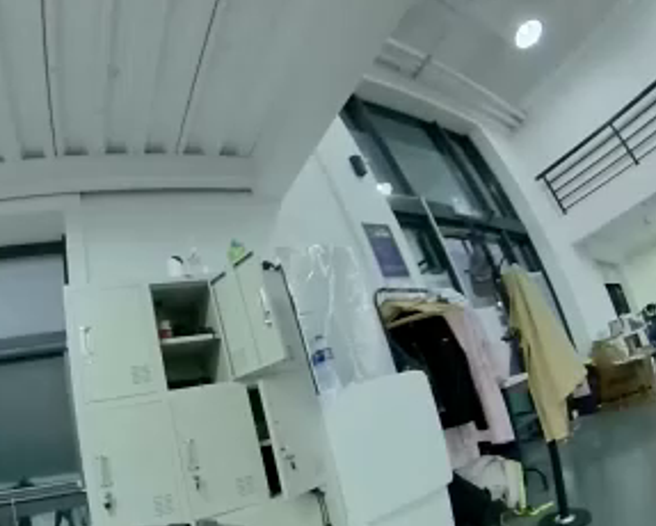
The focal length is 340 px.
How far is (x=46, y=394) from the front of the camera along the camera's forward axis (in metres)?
1.285

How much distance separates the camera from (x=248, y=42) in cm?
166.4

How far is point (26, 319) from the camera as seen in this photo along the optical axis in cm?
139.9

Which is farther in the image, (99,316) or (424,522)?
(424,522)

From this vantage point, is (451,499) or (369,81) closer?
(451,499)

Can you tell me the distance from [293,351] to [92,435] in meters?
0.824

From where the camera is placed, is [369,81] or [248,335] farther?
[369,81]

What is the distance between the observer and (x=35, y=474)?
1.080 meters

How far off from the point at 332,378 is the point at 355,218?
1.644 meters

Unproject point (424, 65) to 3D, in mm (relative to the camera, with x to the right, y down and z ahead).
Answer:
(1466, -2776, 5080)

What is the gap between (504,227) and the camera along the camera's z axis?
5.051 meters

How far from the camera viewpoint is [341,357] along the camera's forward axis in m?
1.403

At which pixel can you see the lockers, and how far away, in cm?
(193, 403), 102.7 cm

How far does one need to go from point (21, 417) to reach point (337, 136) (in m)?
3.306

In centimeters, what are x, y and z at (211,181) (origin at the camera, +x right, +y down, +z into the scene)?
(-69.5, -53.2, 213.5)

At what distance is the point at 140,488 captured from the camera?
78.6 cm

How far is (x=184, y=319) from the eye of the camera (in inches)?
57.60

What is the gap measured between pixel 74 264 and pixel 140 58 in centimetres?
107.0
